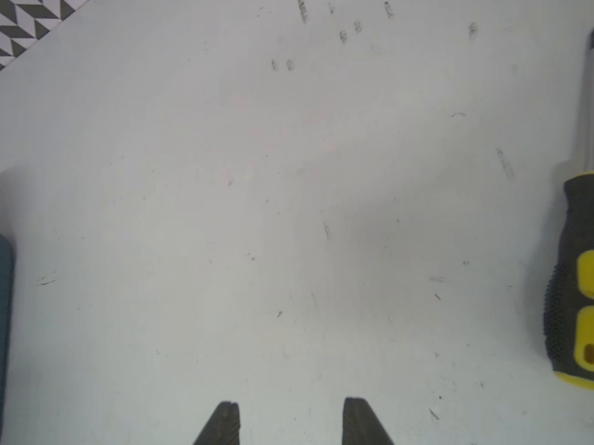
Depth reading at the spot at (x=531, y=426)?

6 in

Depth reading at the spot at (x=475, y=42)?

7 in

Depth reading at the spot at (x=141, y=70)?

11 in

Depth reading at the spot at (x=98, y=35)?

13 in

